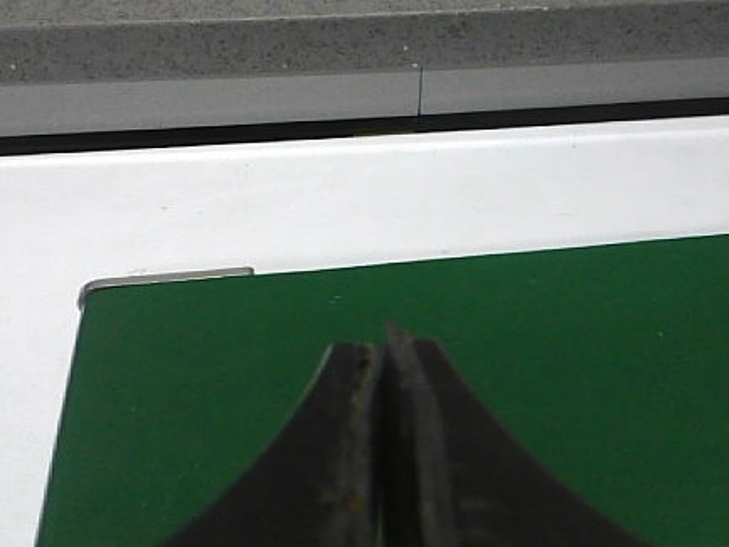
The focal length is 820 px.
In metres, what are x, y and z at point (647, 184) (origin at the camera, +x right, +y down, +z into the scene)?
(0.183, -0.058, 0.530)

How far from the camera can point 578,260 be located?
1.290ft

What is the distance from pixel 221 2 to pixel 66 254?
18.1 cm

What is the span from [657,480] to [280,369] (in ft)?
0.506

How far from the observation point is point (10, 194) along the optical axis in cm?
53.4

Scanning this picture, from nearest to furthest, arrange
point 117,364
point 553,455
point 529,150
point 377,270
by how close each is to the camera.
point 553,455 < point 117,364 < point 377,270 < point 529,150

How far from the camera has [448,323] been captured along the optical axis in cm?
36.9

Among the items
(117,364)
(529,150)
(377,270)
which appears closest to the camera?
(117,364)

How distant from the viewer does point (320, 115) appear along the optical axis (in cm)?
56.4

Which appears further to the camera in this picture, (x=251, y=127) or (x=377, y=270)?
(x=251, y=127)

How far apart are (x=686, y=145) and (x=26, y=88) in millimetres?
439

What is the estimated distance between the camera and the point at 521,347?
359mm

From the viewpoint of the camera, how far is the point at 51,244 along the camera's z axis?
50.3 centimetres

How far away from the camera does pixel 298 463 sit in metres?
0.084

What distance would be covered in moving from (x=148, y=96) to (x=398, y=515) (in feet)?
1.589

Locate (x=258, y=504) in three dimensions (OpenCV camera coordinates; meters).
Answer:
(-0.009, 0.020, 0.076)

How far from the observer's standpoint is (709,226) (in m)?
0.503

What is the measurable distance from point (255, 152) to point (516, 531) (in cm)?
50.8

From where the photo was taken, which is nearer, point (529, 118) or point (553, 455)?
point (553, 455)

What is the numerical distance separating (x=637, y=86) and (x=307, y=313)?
12.80 inches

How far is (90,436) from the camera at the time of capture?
1.099ft

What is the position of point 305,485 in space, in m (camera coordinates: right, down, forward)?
(-0.005, 0.020, 0.079)

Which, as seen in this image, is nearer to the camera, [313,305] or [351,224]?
[313,305]
